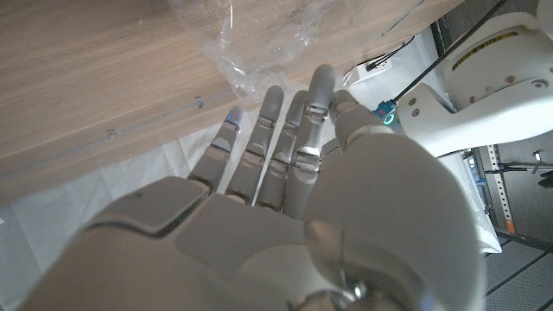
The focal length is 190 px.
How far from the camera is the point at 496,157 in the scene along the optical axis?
145.4cm

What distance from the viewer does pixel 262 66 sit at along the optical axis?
13.46 inches

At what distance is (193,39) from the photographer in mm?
207

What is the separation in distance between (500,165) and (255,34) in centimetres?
208.5

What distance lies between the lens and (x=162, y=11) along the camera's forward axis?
160 millimetres

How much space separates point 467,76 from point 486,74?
0.47 inches

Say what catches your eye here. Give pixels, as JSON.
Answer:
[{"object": "crumpled clear film", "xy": [251, 39]}]

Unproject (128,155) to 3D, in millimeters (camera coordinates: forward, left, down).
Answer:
(570, 451, -20)

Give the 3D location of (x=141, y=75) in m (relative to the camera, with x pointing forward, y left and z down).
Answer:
(0.231, 0.167, -0.097)

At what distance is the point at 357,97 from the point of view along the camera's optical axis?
737 mm

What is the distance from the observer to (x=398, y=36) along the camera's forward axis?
532 mm

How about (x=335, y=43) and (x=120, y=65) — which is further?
(x=335, y=43)

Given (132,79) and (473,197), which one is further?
(473,197)

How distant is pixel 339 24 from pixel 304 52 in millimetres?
73

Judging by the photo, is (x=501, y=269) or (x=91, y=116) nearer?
(x=91, y=116)

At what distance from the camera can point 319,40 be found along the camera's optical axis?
34.1 cm

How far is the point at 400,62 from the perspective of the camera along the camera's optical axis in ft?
2.483

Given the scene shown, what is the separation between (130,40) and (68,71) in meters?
0.067
